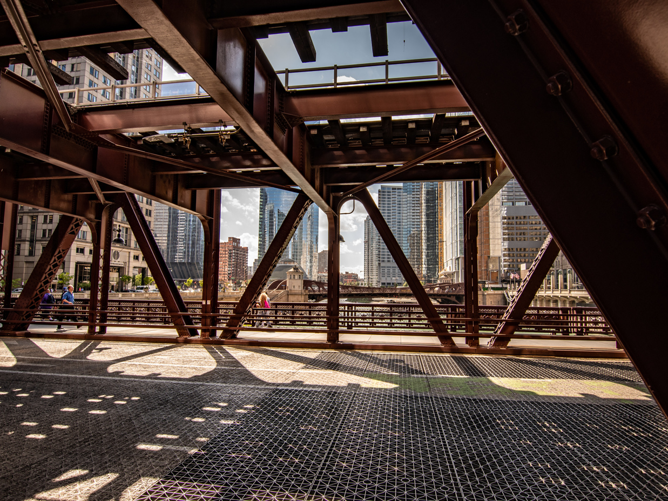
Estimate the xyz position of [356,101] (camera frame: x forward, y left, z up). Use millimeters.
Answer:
(7015, -408, 2670)

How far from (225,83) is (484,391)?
615 cm

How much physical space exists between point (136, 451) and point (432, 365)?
20.2 ft

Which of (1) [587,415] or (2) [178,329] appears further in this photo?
(2) [178,329]

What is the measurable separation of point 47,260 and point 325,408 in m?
12.3

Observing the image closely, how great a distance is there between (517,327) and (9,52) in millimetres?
11575

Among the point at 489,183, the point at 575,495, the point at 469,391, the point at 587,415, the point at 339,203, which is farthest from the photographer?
the point at 339,203

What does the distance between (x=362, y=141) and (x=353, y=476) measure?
24.4 ft

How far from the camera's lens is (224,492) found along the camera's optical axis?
3344 mm

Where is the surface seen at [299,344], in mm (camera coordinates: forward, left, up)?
(10927, 957, -2602)

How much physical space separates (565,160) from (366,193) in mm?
9834

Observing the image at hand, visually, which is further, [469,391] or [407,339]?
[407,339]

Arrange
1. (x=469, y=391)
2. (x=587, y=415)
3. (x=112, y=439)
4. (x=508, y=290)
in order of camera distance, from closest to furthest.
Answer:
(x=112, y=439)
(x=587, y=415)
(x=469, y=391)
(x=508, y=290)

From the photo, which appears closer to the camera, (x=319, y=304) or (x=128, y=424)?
(x=128, y=424)

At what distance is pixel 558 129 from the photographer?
1445mm

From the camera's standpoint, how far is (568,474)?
12.1ft

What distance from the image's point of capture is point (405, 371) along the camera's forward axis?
8.06 meters

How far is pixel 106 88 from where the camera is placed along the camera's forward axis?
8095 millimetres

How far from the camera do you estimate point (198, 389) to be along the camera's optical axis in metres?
6.59

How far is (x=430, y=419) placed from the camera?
515cm

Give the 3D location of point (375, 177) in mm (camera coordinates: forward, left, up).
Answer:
(10409, -1092, 1929)

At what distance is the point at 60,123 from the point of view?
7.87 metres

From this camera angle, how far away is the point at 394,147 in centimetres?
972
